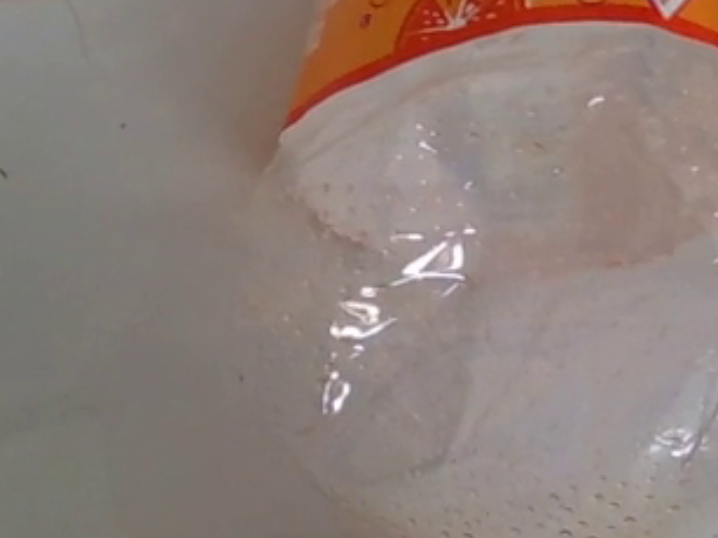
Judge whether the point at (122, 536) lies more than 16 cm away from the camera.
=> No.
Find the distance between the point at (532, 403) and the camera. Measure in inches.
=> It's roughly 2.9 in from the lens.
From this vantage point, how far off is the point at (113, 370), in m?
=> Depth: 0.107 m.
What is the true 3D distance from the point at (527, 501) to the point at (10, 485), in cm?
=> roughly 5.5 cm
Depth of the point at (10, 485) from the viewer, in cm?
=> Estimated at 9.8 cm.
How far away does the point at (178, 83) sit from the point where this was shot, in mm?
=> That's 123 mm.
